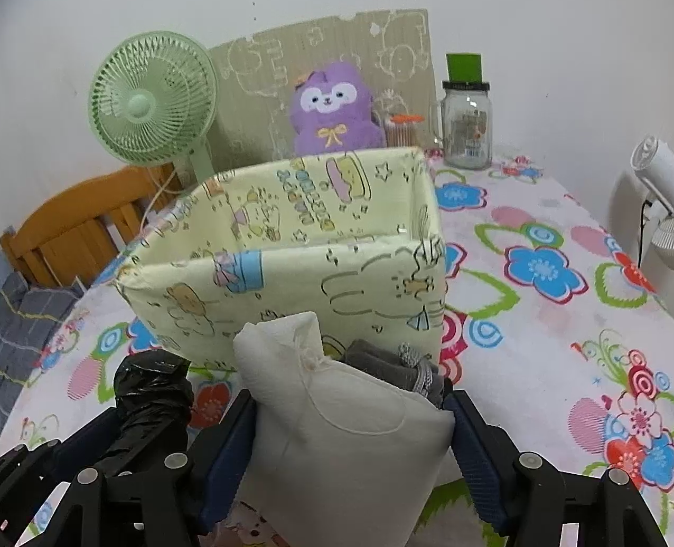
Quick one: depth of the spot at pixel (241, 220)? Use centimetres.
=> 30.7 cm
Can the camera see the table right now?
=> yes
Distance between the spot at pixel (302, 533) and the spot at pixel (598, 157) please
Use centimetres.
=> 79.8 cm
